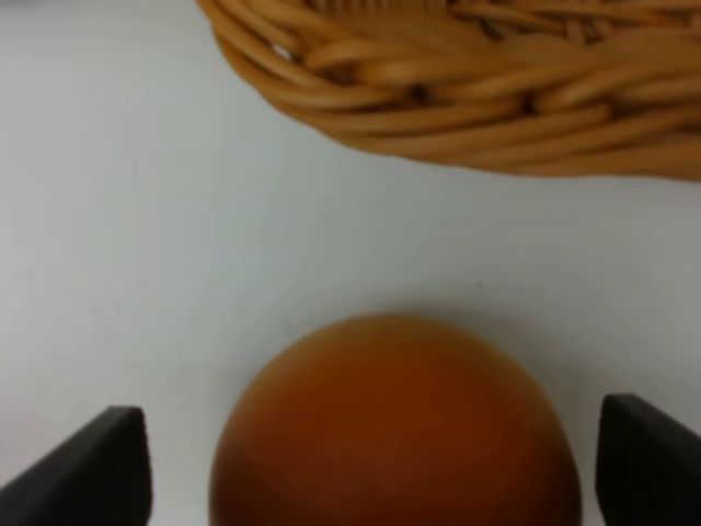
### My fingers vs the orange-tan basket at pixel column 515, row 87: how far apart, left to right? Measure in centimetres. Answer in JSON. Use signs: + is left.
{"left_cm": -1.7}

